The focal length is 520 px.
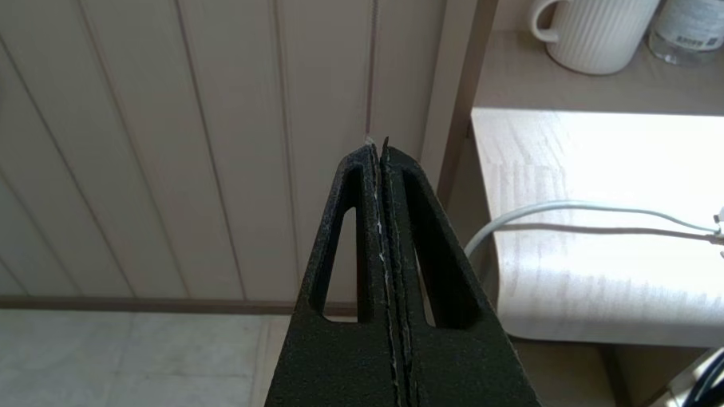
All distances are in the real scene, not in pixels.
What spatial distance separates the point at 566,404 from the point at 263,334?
600 mm

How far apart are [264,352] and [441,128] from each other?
68.0 centimetres

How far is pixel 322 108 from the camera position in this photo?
0.707 metres

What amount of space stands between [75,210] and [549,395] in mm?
927

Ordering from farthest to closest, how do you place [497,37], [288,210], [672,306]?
[288,210] → [497,37] → [672,306]

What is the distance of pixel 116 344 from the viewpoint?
1031 mm

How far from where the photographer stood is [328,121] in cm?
72.5

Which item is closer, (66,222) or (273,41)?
(273,41)

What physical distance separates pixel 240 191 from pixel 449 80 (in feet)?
1.428

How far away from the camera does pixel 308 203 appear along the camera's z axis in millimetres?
856

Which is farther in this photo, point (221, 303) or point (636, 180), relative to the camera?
point (221, 303)

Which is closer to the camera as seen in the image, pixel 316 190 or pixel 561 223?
pixel 561 223

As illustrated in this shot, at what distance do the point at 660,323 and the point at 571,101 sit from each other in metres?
0.221

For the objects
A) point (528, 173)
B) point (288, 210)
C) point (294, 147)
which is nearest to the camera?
point (528, 173)

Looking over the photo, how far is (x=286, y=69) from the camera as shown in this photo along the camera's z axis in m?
0.656

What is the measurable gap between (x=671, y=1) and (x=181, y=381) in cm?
97.1

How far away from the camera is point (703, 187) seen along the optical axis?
0.444 metres

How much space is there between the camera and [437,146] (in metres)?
0.575

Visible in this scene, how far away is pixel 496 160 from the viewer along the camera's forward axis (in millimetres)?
451

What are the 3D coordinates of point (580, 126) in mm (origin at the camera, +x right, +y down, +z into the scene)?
(201, -72, 492)

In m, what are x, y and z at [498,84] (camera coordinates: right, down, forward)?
(0.134, -0.120, 0.524)

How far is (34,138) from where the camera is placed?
72.2 cm

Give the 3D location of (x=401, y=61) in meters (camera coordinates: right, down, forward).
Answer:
(0.047, -0.179, 0.653)
